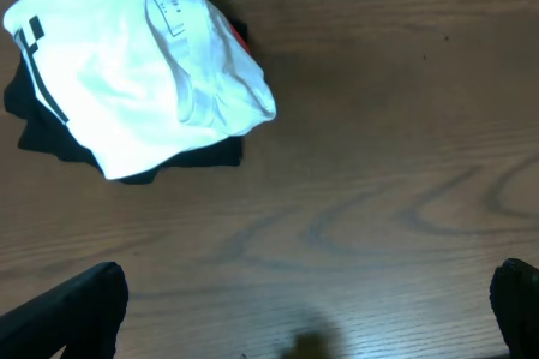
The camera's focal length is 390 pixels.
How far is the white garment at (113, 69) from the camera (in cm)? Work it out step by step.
True span ≈ 17.0 cm
Opposite edges: (45, 105), (221, 14)
Span in the image = √((221 − 45)² + (105 − 14)²) = 198 px
Depth = focal length × true span ÷ span in the image = 390 × 17.0 ÷ 198 = 33.5 cm
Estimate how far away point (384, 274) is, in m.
0.431
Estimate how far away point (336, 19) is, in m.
0.493
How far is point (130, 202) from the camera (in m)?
0.453
